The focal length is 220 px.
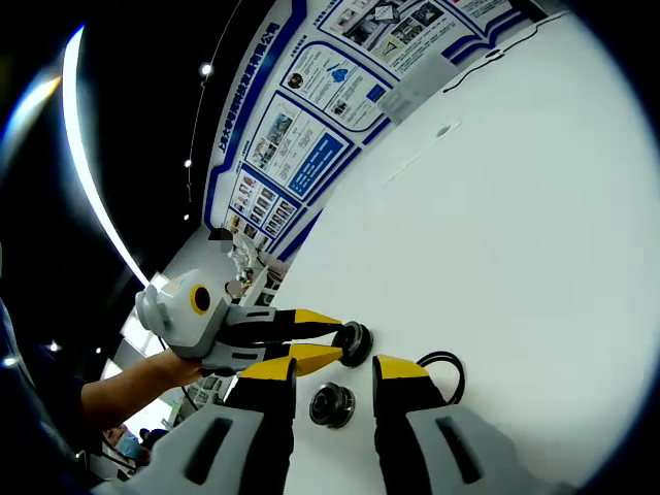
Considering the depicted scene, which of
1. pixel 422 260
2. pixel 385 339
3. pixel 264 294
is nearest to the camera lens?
pixel 385 339

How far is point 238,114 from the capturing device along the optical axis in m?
2.070

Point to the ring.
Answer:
(444, 377)

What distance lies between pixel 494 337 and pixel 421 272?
0.104m

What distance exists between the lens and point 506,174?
150 mm

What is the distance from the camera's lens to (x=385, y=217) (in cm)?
35.2

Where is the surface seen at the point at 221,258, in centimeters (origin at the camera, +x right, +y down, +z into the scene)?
(-230.8, 5.8, 404.2)

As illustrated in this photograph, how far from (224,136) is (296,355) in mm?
3111

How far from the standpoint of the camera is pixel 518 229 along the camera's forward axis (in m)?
0.117

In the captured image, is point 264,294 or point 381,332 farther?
point 264,294

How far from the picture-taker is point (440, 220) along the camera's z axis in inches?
8.35

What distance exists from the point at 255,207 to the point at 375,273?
131.55 inches

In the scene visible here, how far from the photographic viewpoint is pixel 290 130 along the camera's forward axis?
6.982 feet

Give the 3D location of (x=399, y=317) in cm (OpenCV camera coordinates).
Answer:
(5.8, 5.4, 18.2)

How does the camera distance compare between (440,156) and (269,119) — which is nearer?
(440,156)

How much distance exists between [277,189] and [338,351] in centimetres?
295.2

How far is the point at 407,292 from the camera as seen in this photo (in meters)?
0.194

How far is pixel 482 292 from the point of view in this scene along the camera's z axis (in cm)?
12.2
